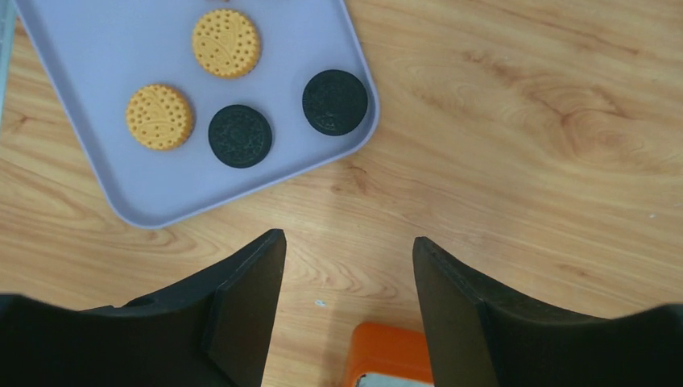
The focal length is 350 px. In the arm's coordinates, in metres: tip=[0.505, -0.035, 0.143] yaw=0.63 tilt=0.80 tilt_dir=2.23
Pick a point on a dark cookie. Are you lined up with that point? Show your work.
Dark cookie: pixel (335, 93)
Where the gripper would land if lowered vertically: (353, 209)
Error right in the image ≈ -0.014 m
Error up in the image ≈ 0.086 m
Image right, in the arm's axes = (cos(yaw), sin(yaw)) = (cos(0.63), sin(0.63)) = (0.808, 0.589)
Image up, in the arm's axes = (-sin(yaw), cos(yaw)) = (-0.589, 0.808)
Move = error right × image right + error up × image up = -0.014 × (0.808, 0.589) + 0.086 × (-0.589, 0.808) = (-0.062, 0.061) m
New position = tip + move = (0.505, -0.035) + (-0.062, 0.061) = (0.443, 0.026) m
Distance to move = √((-0.062)² + 0.061²) = 0.087 m
Lined up (within 0.02 m)? 0.087 ≥ 0.02, so no
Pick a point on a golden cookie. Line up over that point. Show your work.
Golden cookie: pixel (226, 43)
Where the gripper would land if lowered vertically: (353, 209)
Error right in the image ≈ -0.092 m
Error up in the image ≈ 0.119 m
Image right, in the arm's axes = (cos(yaw), sin(yaw)) = (cos(0.63), sin(0.63)) = (0.808, 0.589)
Image up, in the arm's axes = (-sin(yaw), cos(yaw)) = (-0.589, 0.808)
Move = error right × image right + error up × image up = -0.092 × (0.808, 0.589) + 0.119 × (-0.589, 0.808) = (-0.144, 0.042) m
New position = tip + move = (0.505, -0.035) + (-0.144, 0.042) = (0.361, 0.007) m
Distance to move = √((-0.144)² + 0.042²) = 0.150 m
Lined up already (within 0.02 m)? 0.150 ≥ 0.02, so no
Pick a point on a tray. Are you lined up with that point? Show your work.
Tray: pixel (112, 44)
Where the gripper would land if lowered vertically: (353, 209)
Error right in the image ≈ -0.184 m
Error up in the image ≈ 0.122 m
Image right, in the arm's axes = (cos(yaw), sin(yaw)) = (cos(0.63), sin(0.63)) = (0.808, 0.589)
Image up, in the arm's axes = (-sin(yaw), cos(yaw)) = (-0.589, 0.808)
Move = error right × image right + error up × image up = -0.184 × (0.808, 0.589) + 0.122 × (-0.589, 0.808) = (-0.221, -0.010) m
New position = tip + move = (0.505, -0.035) + (-0.221, -0.010) = (0.284, -0.045) m
Distance to move = √((-0.221)² + (-0.010)²) = 0.221 m
Lined up (within 0.02 m)? 0.221 ≥ 0.02, so no
